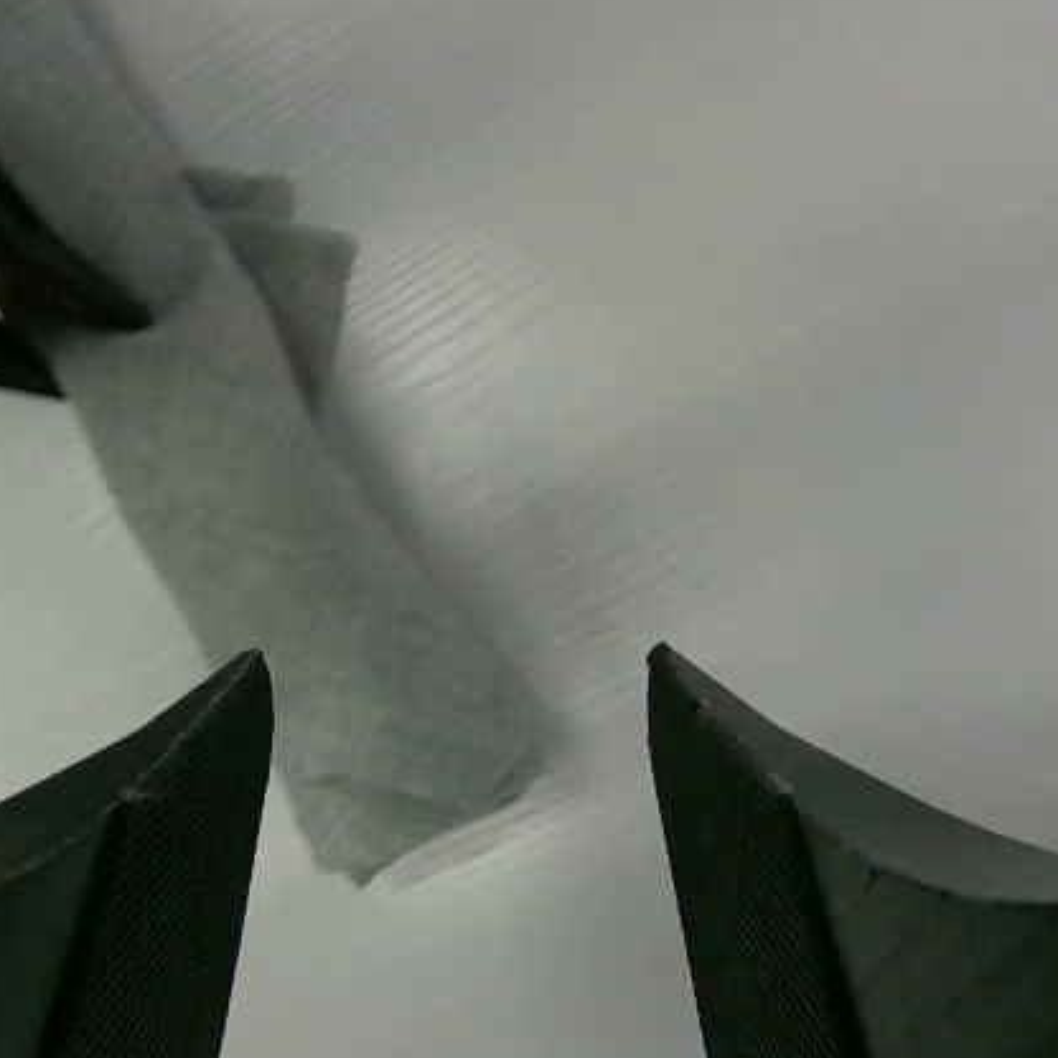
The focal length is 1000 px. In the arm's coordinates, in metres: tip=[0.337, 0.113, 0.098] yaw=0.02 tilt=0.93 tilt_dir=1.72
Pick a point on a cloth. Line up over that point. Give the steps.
Cloth: pixel (408, 726)
Going straight down, the gripper lands at: (525, 659)
Offset right in the image ≈ -0.022 m
Offset up in the image ≈ -0.013 m
Image right, in the arm's axes = (cos(yaw), sin(yaw)) = (cos(0.02), sin(0.02)) = (1.000, 0.020)
Image up, in the arm's axes = (-sin(yaw), cos(yaw)) = (-0.020, 1.000)
Move = offset right × image right + offset up × image up = -0.022 × (1.000, 0.020) + (-0.013) × (-0.020, 1.000) = (-0.022, -0.013) m
New position = tip + move = (0.337, 0.113) + (-0.022, -0.013) = (0.315, 0.100) m
Distance to move = √((-0.022)² + (-0.013)²) = 0.026 m
Lined up to begin with (within 0.02 m)? 0.026 ≥ 0.02, so no
